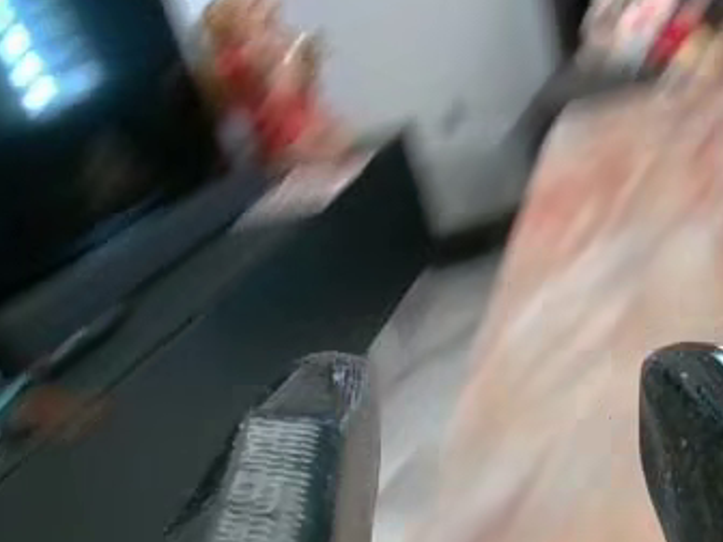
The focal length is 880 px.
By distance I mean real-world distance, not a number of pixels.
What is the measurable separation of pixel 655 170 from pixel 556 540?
1.410 ft

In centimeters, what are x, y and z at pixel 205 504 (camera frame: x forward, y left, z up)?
(6.6, 1.2, -1.7)

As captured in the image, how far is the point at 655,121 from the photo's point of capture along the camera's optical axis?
0.802m

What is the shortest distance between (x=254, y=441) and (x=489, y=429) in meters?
0.325

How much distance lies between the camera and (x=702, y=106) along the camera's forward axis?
0.798 m

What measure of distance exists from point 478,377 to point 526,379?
1.03 inches

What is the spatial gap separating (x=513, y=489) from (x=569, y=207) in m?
0.352

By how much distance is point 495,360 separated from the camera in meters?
0.441

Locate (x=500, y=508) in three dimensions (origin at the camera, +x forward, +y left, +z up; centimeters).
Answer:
(32.8, -5.3, -9.1)

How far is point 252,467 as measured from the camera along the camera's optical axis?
6.7cm

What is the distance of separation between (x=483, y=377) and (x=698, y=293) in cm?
12.0

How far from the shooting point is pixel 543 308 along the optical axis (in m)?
0.484

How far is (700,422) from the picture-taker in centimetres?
7.7

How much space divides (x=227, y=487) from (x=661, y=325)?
1.259 feet

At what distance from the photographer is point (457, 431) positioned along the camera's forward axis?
1.281 feet

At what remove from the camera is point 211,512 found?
2.53 inches

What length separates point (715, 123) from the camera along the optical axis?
72.9 cm

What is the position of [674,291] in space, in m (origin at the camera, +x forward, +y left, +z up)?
(0.449, -0.165, -0.010)
